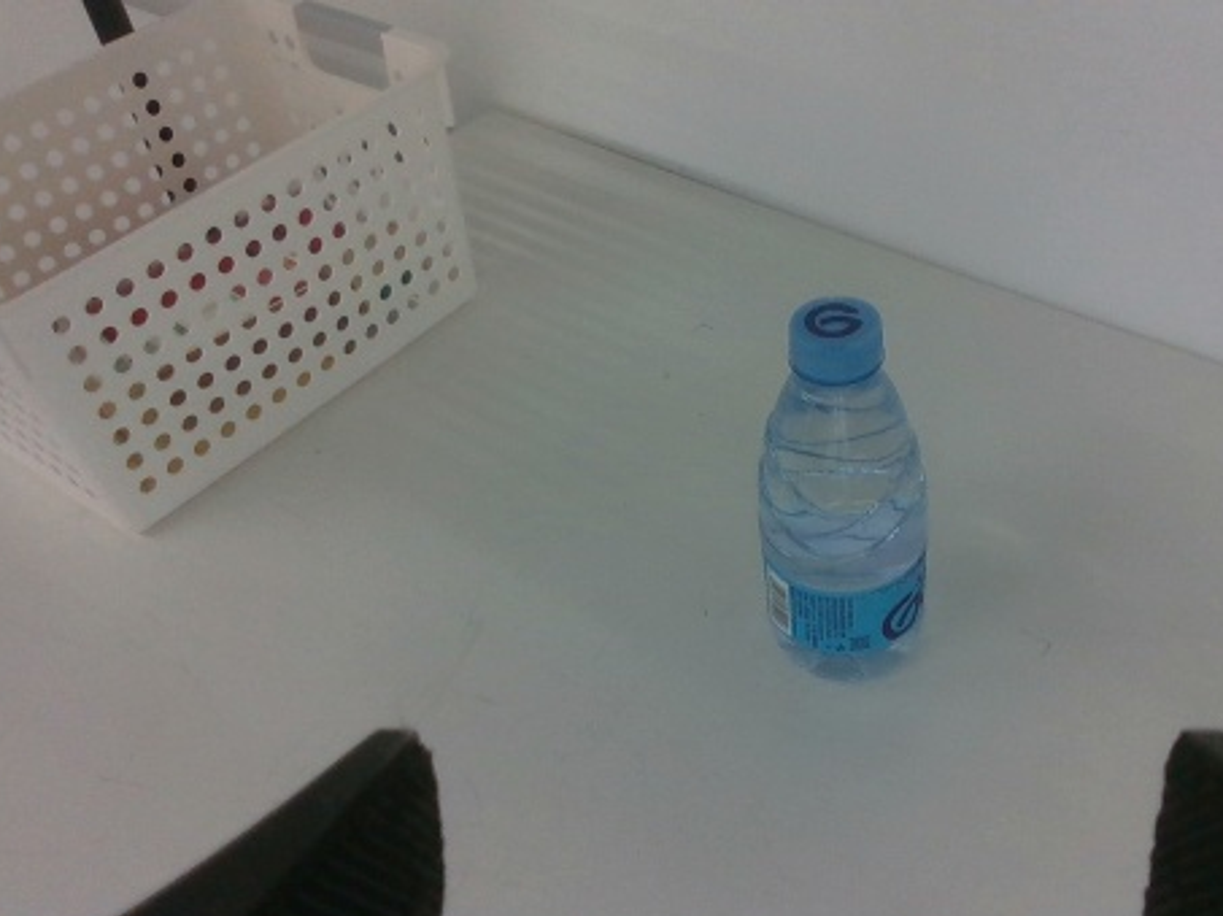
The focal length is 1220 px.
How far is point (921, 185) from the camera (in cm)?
68.6
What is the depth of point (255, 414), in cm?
61.3
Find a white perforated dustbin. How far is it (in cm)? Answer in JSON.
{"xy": [176, 303], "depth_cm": 54.1}
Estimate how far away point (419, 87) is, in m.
0.604
